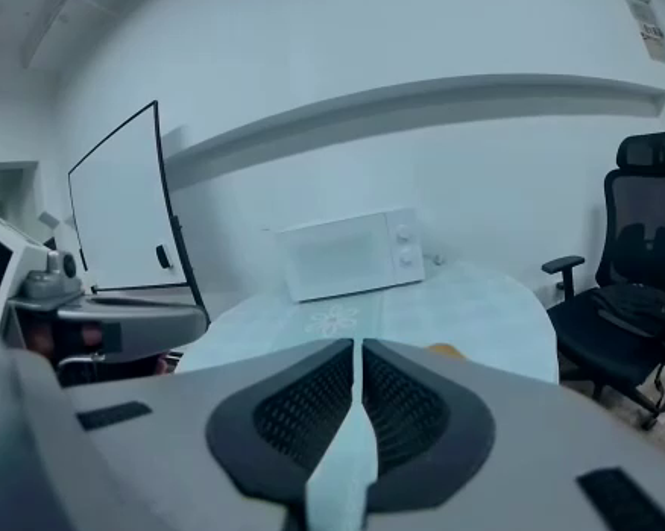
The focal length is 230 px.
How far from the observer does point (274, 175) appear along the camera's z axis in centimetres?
107.4

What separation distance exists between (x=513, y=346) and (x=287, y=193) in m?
1.058

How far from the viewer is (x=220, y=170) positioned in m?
1.135

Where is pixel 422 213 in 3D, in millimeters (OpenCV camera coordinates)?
(406, -232, 959)

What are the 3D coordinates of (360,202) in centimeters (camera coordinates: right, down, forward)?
(12.6, -28.8, 101.4)

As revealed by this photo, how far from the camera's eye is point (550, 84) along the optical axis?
1.893ft

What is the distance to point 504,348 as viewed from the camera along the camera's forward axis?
13.99 inches

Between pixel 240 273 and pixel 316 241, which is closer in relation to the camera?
pixel 316 241

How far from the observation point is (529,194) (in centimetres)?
80.4

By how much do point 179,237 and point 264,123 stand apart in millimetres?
650

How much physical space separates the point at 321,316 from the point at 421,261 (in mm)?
352

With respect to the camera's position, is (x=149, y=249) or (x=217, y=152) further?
(x=217, y=152)

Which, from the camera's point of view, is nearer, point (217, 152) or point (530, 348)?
point (530, 348)

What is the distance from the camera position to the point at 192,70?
0.850 metres

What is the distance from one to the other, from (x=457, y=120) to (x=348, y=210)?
654 millimetres

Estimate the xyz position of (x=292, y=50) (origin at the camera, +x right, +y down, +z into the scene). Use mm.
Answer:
(-202, -899, 727)

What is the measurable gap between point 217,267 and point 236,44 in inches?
47.20

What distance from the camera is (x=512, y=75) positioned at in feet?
1.826

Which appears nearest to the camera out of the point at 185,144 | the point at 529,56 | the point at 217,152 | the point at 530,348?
the point at 530,348

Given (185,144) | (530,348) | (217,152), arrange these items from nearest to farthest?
(530,348), (185,144), (217,152)

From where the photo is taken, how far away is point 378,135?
35.48 inches

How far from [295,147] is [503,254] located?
1.135 m

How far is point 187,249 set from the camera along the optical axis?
4.435ft
